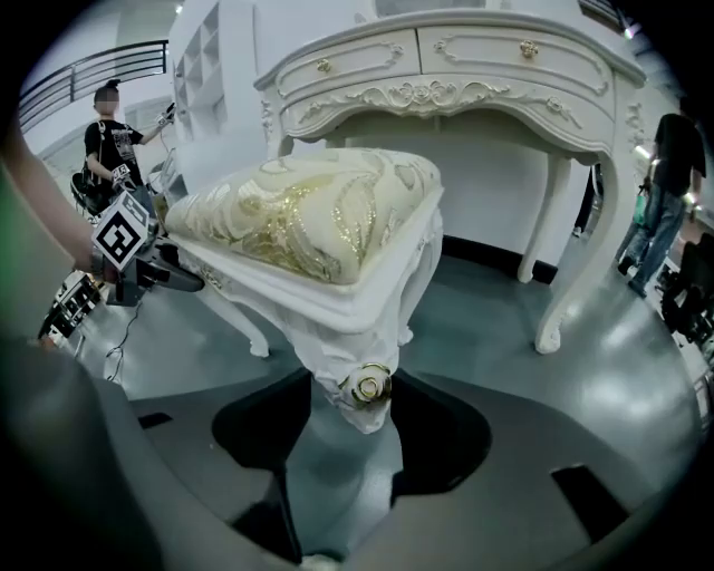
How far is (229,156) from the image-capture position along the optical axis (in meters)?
0.676
